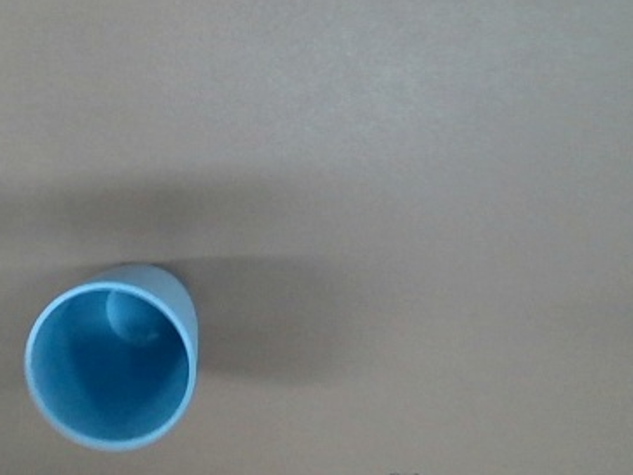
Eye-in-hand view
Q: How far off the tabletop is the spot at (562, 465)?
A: 0 millimeters
